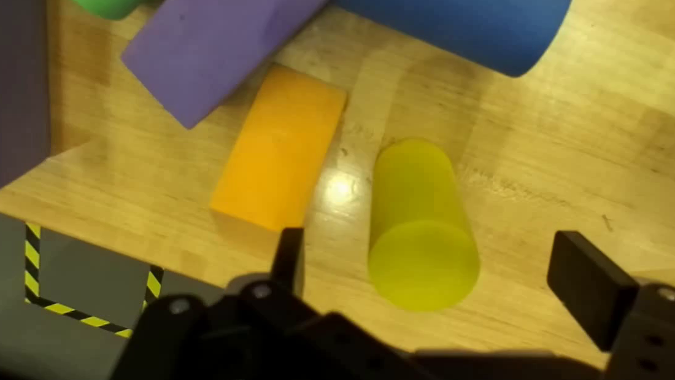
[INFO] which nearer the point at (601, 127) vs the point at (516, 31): The point at (516, 31).
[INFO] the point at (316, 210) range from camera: 22.9 cm.
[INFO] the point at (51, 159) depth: 24.2 cm.
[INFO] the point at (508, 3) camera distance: 14.1 cm.
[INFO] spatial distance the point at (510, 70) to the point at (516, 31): 1.9 cm.
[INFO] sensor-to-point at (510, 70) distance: 16.0 cm.
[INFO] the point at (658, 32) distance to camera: 18.1 cm.
